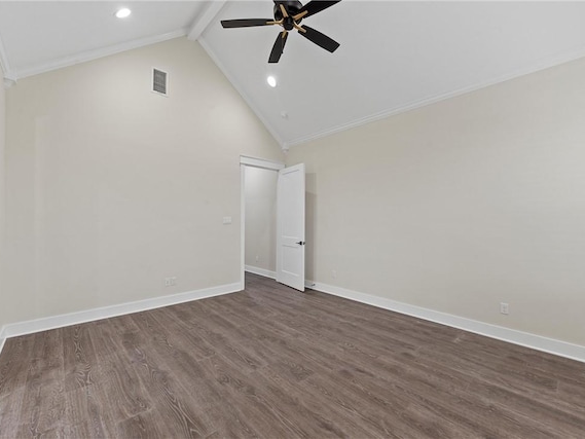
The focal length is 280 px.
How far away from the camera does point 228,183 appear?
4806mm

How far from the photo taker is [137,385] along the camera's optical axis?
7.08 ft

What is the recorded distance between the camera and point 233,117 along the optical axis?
16.1ft

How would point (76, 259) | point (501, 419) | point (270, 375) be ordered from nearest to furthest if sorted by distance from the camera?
1. point (501, 419)
2. point (270, 375)
3. point (76, 259)

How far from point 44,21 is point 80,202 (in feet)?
6.09

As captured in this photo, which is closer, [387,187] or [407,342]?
[407,342]

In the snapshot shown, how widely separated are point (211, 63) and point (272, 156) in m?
1.88

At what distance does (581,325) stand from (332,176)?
11.3 ft

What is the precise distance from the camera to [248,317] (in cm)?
366

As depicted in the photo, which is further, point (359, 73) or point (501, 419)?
point (359, 73)

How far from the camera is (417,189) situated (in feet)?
12.5

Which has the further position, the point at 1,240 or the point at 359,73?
the point at 359,73

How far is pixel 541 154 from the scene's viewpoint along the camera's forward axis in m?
2.88

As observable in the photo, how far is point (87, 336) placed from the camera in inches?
118

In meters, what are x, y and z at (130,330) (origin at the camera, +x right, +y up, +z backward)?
(-1.86, -1.27, -3.18)

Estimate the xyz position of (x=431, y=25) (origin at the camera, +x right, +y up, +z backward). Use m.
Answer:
(1.43, 2.01, -2.92)

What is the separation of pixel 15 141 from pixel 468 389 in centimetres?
493

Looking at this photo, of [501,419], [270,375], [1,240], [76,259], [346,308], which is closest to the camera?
[501,419]

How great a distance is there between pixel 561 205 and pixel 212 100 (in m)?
4.76

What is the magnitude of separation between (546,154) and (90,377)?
4639 mm

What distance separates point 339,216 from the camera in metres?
4.76

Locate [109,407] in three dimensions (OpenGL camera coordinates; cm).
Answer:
(-125, -128, -189)

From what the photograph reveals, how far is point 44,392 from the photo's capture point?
6.72 feet
